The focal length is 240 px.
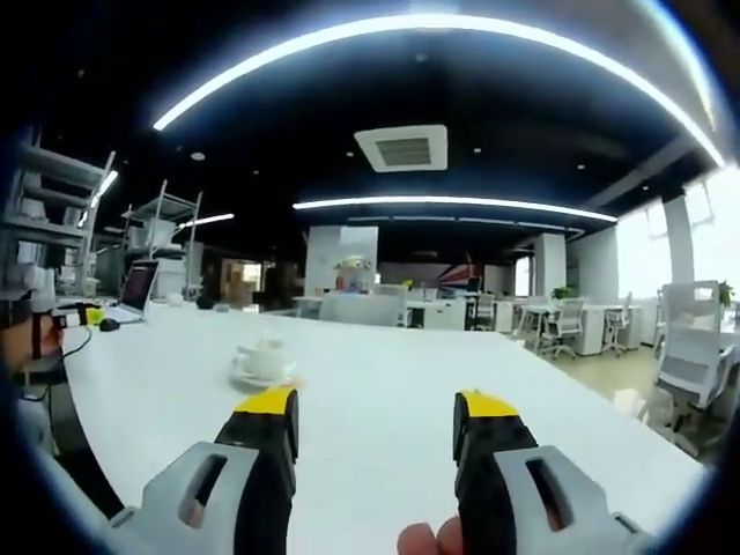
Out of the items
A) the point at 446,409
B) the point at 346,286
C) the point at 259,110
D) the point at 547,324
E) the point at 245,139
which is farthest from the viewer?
the point at 346,286

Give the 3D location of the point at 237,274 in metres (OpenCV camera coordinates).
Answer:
(-3.235, -0.112, 5.094)

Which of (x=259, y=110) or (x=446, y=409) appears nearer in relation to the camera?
(x=446, y=409)

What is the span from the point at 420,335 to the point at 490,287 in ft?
15.788

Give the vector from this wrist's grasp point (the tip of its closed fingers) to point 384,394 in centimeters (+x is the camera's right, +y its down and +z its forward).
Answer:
(0.5, 14.8, 26.8)

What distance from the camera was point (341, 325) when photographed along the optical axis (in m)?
1.149

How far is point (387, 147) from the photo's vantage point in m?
2.395

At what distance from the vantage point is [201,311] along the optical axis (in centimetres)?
114.8

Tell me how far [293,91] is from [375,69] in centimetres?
80.0

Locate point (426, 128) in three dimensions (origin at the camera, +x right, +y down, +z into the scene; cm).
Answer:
(48.9, -145.3, 200.0)

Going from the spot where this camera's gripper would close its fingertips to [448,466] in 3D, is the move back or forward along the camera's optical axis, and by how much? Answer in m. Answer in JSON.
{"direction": "forward", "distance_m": 0.065}

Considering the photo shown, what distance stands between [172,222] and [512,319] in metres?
6.853

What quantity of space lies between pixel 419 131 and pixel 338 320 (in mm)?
1928

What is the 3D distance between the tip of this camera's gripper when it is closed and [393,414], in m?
0.243

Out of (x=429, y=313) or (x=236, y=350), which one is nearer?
(x=236, y=350)

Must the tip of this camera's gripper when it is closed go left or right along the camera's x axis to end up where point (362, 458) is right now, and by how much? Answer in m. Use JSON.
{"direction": "left", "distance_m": 0.025}

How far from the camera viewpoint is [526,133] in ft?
6.396

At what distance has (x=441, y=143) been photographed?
223.0cm

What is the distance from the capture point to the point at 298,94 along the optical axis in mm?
1738

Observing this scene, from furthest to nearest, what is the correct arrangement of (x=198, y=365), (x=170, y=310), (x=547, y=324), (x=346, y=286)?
(x=346, y=286)
(x=547, y=324)
(x=170, y=310)
(x=198, y=365)

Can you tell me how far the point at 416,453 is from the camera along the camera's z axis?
0.223 m

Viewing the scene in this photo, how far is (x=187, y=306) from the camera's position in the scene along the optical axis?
124.7 centimetres

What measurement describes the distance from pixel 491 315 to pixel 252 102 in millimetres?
5884

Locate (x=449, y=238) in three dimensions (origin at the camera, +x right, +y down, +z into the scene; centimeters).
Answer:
(166.7, -91.8, 529.5)

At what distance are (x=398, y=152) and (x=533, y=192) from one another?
2464 millimetres

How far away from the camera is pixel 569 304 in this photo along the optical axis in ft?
8.919
